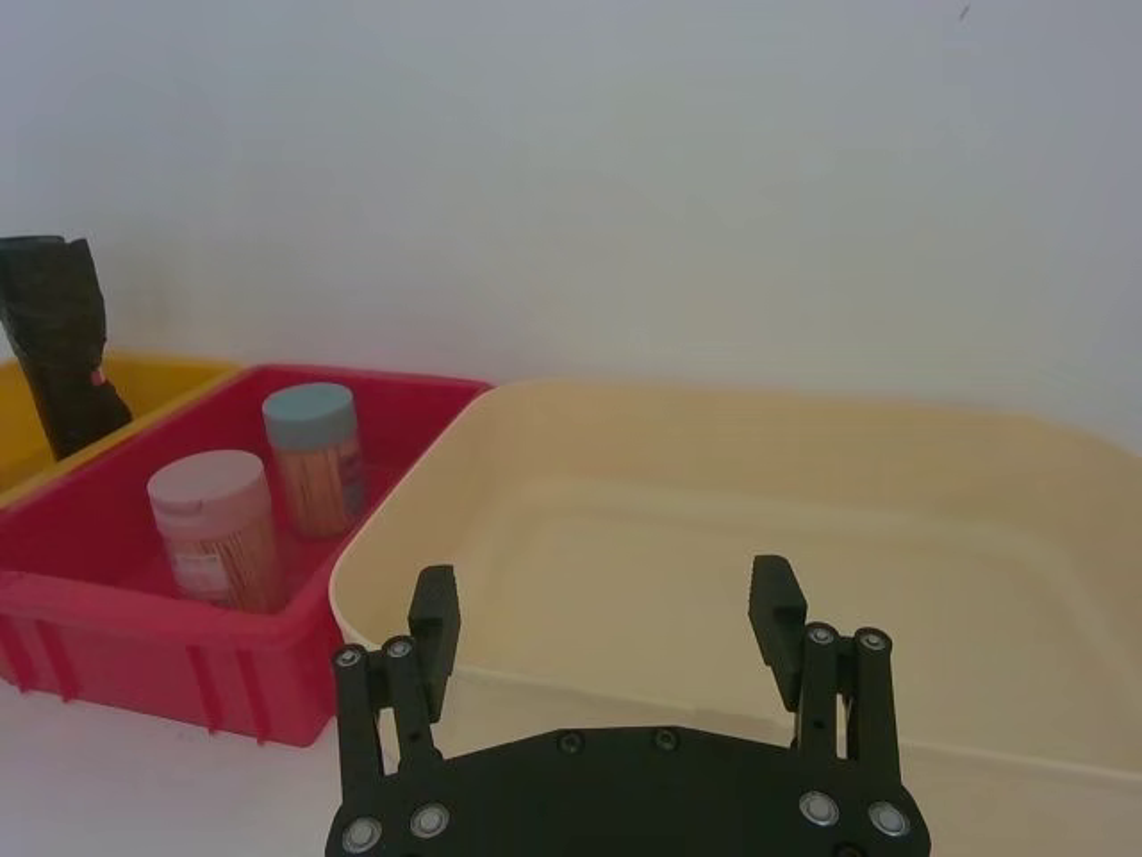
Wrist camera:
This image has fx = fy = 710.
Give me the width of the jar near (311, 418), please.

Close to 4.4 cm.

Depth estimate for the jar near (311, 418), please.

38.2 cm.

Let me know the length of the jar near (311, 418).

Looks like 9.0 cm.

